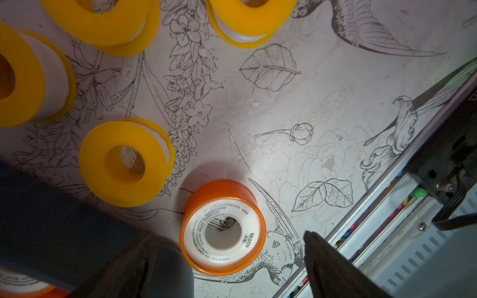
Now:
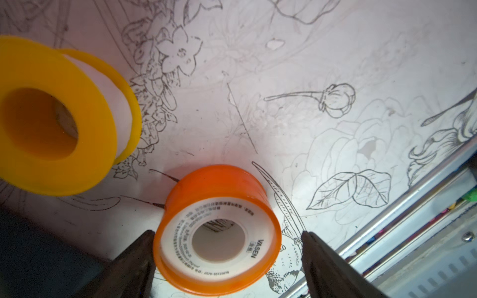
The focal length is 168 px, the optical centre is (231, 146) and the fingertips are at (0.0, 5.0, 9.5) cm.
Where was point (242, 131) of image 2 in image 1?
[240, 158]
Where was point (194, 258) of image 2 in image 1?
[205, 246]
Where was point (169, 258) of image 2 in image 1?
[187, 245]
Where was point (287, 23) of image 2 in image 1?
[263, 92]
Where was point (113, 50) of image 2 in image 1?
[159, 116]
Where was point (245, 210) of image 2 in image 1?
[242, 210]
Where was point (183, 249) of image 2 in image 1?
[198, 238]
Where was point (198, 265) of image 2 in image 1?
[207, 251]
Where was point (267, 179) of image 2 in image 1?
[260, 190]
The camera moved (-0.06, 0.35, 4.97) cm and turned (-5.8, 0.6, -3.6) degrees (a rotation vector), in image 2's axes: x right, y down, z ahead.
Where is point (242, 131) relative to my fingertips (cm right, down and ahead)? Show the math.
Match in image 1: (240, 158)
Lens distortion: small, but non-square pixels can throw off triangulation
Depth ≈ 9.9 cm
Right of the camera = (x - centre x) * depth / focal length = (242 - 231) * 9.9 / 168 = 0.6 cm
Down from the camera = (y - centre y) * depth / focal length = (131 - 146) * 9.9 / 168 = -0.9 cm
Offset = (right, down, depth) - fingertips = (0.6, -0.9, 9.9) - (0.0, 5.0, 9.5) = (0.6, -5.9, 0.4) cm
Is that point where the fingertips would close? no
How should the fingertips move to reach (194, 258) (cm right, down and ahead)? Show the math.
Match in image 1: (205, 246)
Lens distortion: small
With the camera's turn undone = (205, 246) rotated by (5.8, -0.6, 3.6) degrees = (199, 223)
Disparity in y = 223 - 258 = -35 px
Pixels from centre = 223 - 146 = 77 px
Depth = (focal length * move down - pixels from centre * move ahead) / disparity = (168 * 0.35 - 77 * 4.97) / (-35) = (58.8 - 382.69) / (-35) = -323.89 / (-35) = 9.3 cm
Right of the camera ≈ -2.0 cm
Down from the camera ≈ 5.8 cm
Offset = (right, down, depth) - fingertips = (-2.0, 5.8, 9.3) - (0.0, 5.0, 9.5) = (-2.0, 0.8, -0.2) cm
Is that point where the fingertips would close? maybe
